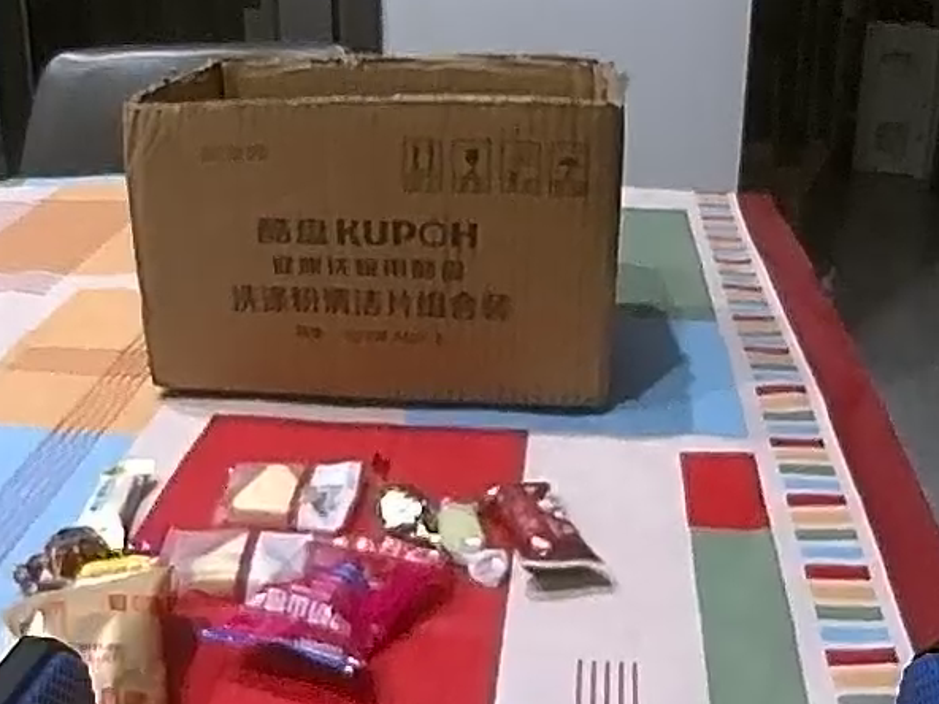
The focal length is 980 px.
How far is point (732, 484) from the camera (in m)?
0.43
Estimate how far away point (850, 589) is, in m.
0.36
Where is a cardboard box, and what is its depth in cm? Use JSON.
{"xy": [371, 229], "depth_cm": 44.4}
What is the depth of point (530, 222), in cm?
43.7
